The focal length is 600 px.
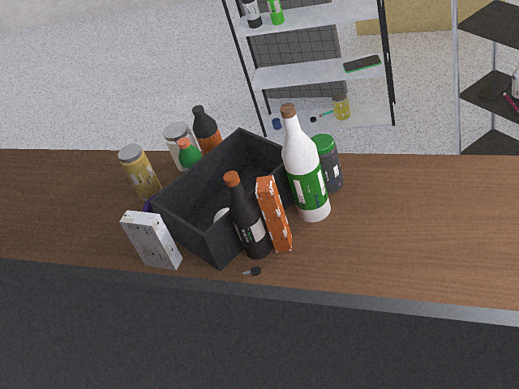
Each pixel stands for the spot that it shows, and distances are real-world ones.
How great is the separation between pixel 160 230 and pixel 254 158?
35.4cm

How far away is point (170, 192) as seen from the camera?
1.41 meters

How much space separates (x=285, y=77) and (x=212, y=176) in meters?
1.35

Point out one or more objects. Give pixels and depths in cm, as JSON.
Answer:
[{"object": "jar", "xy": [139, 171], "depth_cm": 149.5}]

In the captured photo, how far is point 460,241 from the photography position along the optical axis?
1.23m

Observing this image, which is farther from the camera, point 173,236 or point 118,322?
point 173,236

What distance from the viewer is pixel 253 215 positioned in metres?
1.25

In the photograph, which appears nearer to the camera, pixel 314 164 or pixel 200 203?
pixel 314 164

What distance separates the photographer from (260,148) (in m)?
1.48

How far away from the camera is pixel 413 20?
125.68 inches

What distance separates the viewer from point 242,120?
10.031 feet

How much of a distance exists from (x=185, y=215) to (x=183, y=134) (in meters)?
0.22

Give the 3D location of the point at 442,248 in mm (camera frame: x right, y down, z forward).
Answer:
(376, 111, 1233)

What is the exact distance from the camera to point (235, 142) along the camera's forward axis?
59.02 inches

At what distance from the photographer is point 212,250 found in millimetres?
1293

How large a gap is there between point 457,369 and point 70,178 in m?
1.30

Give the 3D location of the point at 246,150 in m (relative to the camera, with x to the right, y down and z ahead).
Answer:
(-0.032, -0.113, 1.535)

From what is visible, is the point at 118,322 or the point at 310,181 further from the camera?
the point at 310,181
